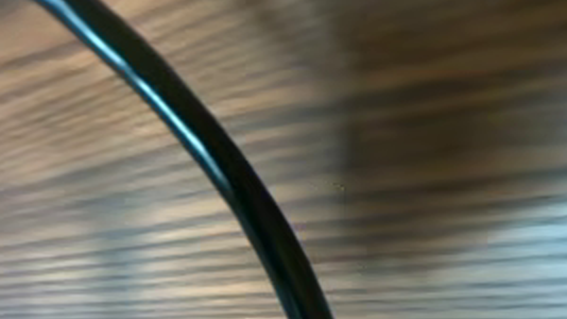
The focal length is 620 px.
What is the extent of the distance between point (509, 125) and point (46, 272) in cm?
12.0

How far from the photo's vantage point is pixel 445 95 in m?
0.081

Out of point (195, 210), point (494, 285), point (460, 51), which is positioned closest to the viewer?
point (460, 51)

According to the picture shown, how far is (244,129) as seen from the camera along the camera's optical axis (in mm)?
100

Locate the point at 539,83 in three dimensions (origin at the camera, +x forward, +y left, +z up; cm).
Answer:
(7.4, -3.2, 1.0)

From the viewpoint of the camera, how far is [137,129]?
111 mm

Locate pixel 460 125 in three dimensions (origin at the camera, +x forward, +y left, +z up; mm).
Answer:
(82, -24, 5)

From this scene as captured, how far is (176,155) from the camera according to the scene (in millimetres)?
110

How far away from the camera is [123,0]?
9.5 centimetres

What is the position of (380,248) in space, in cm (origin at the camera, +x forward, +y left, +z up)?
(10.3, -1.7, -1.5)

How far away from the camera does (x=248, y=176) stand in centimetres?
7.8

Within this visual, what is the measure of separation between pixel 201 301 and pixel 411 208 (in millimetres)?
60

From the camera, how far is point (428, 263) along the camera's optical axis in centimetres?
10.0

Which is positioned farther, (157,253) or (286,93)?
(157,253)

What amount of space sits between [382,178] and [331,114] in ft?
0.043

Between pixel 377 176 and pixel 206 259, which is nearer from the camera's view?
pixel 377 176

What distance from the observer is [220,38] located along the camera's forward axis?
0.091 metres

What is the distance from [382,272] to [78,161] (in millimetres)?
62

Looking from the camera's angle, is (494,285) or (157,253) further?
(157,253)

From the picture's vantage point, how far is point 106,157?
119 millimetres

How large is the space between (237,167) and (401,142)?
2.5cm

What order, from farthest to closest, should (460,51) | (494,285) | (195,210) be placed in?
1. (195,210)
2. (494,285)
3. (460,51)
